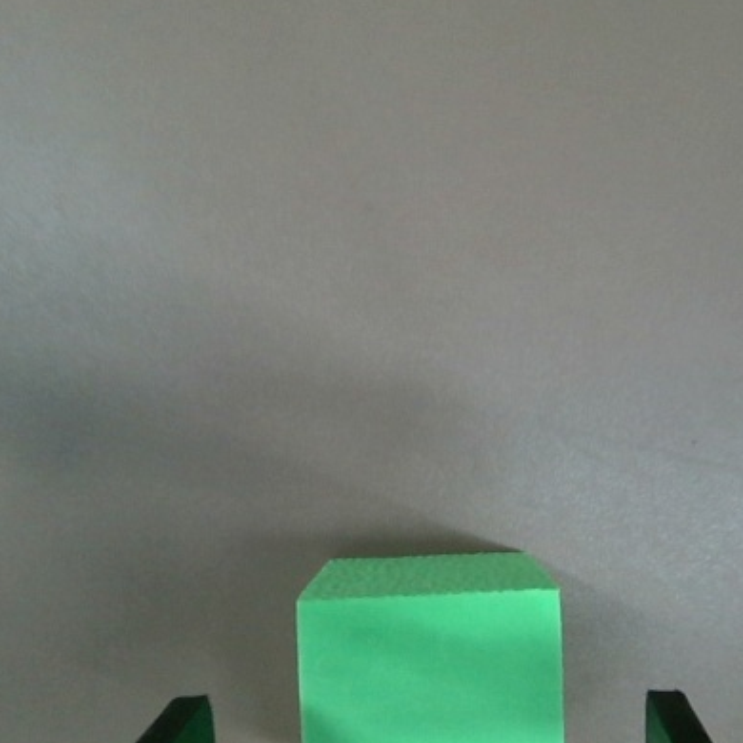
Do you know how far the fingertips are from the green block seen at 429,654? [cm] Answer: 1.2 cm.
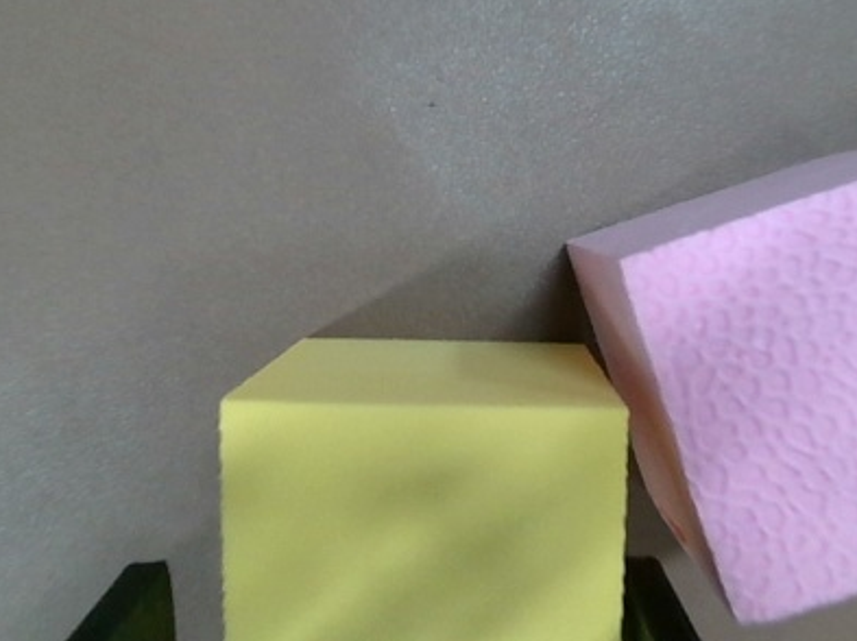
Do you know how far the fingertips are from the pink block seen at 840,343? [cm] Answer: 9.4 cm.
